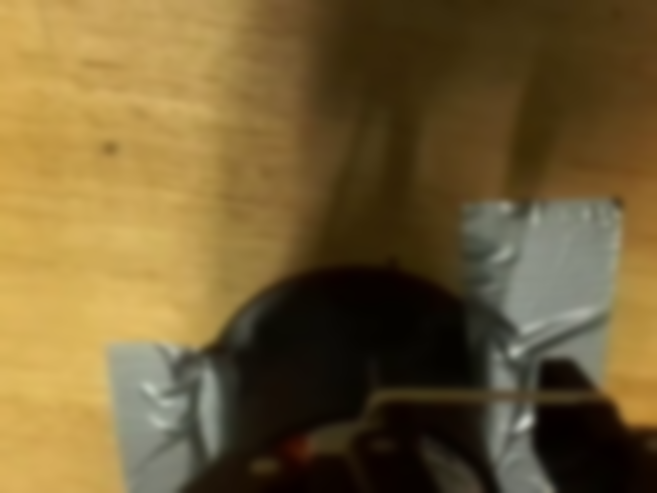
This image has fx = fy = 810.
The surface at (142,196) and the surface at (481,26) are 0.112 m apart.
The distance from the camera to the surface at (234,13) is 0.232 m.
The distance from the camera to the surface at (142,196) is 0.251 m.
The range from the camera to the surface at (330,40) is 0.234 m.
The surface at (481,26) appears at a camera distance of 0.231 m.
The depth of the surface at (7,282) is 0.262 m.
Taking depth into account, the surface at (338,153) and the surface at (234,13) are 0.049 m apart.
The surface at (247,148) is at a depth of 0.245 m.
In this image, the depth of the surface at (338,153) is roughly 0.245 m.
